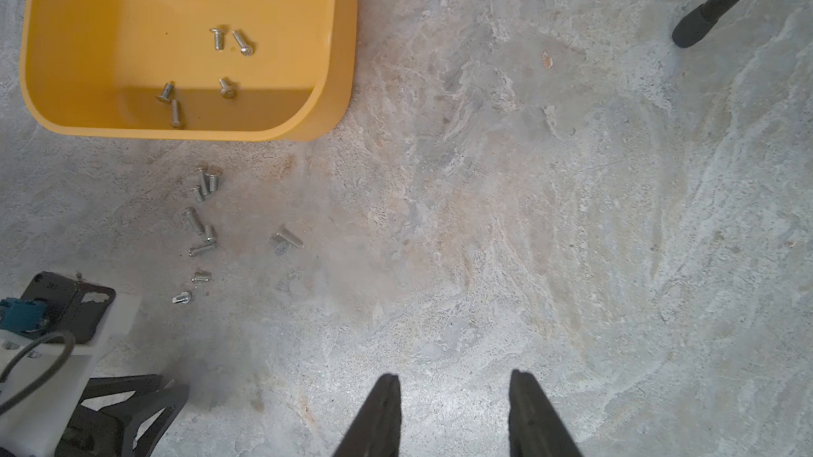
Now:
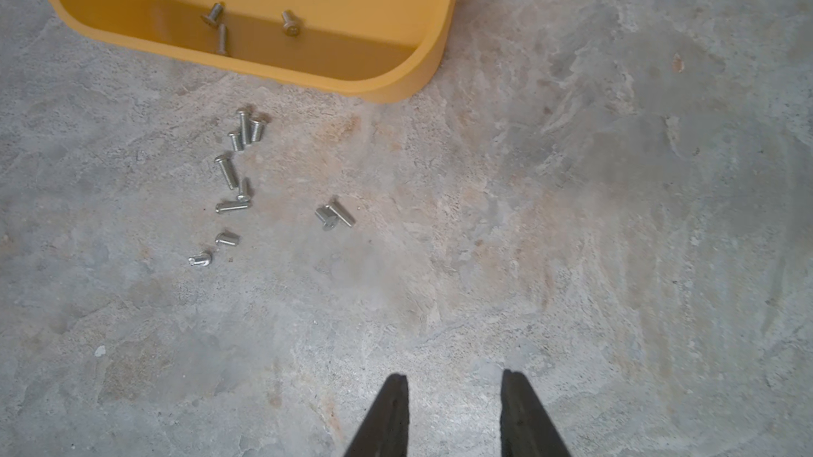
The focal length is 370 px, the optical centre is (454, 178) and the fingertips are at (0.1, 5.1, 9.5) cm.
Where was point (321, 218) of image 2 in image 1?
[274, 245]
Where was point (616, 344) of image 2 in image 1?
[531, 307]
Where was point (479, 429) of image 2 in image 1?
[428, 401]
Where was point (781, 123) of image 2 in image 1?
[640, 94]
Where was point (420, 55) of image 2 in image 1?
[314, 100]
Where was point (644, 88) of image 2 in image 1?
[522, 86]
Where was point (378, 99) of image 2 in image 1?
[306, 137]
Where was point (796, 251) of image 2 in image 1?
[669, 200]
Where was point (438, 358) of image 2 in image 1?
[386, 345]
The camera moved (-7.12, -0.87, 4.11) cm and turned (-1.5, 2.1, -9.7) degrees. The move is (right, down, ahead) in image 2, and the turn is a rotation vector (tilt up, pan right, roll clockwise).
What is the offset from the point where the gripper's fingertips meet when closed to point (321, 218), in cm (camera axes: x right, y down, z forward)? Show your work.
In image 1: (274, 245)
Lens distortion: small
Without the rotation = (274, 245) rotated by (1.5, -2.1, 9.7) degrees = (249, 203)
Disparity in x = 249 - 321 = -72 px
Pixels from centre = 249 - 454 = -205 px
Depth = (focal length · move right - pixels from centre · move ahead) / disparity = (370 · (-7.12) - (-205) · 4.11) / (-72) = (-2634.4 - (-842.55)) / (-72) = -1791.85 / (-72) = 24.9 cm
Right of the camera ≈ -9.0 cm
Down from the camera ≈ 2.5 cm
From the fingertips = (right, down, depth) - fingertips = (-9.0, 2.5, 24.9) - (0.1, 5.1, 9.5) = (-9.1, -2.6, 15.4) cm
Between the fingers? no
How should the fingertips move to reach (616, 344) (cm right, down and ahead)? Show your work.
In image 1: (531, 307)
Lens distortion: small
Without the rotation = (531, 307) rotated by (1.5, -2.1, 9.7) degrees = (495, 305)
Disparity in x = 495 - 616 = -121 px
Pixels from centre = 495 - 454 = 41 px
Depth = (focal length · move right - pixels from centre · move ahead) / disparity = (370 · (-7.12) - 41 · 4.11) / (-121) = (-2634.4 - 168.51) / (-121) = -2802.91 / (-121) = 23.2 cm
Right of the camera ≈ 10.1 cm
Down from the camera ≈ 9.7 cm
From the fingertips = (right, down, depth) - fingertips = (10.1, 9.7, 23.2) - (0.1, 5.1, 9.5) = (10.0, 4.6, 13.7) cm
Between the fingers? no
